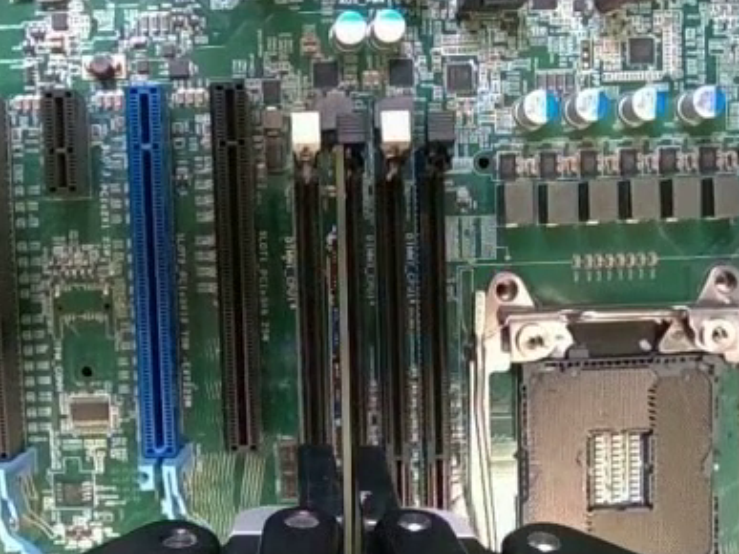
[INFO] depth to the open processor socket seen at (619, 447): 20.1 centimetres
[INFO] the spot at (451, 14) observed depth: 19.2 centimetres
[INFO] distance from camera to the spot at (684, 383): 20.0 centimetres
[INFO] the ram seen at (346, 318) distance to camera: 18.3 centimetres
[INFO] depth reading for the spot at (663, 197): 19.5 centimetres
